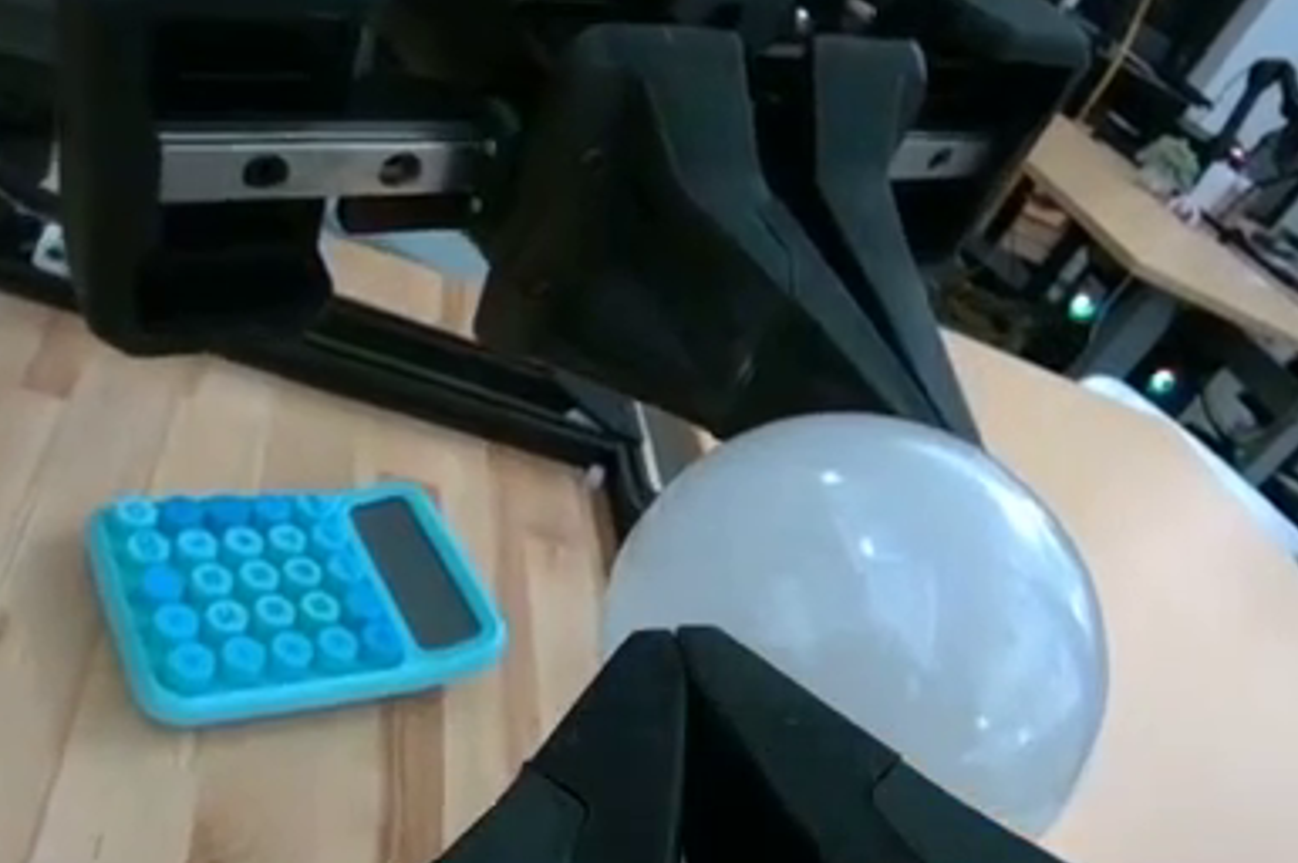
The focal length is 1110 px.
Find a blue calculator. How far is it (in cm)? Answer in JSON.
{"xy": [291, 601], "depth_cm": 45.2}
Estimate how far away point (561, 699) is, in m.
0.52
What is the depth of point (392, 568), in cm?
49.6
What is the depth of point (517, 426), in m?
0.66
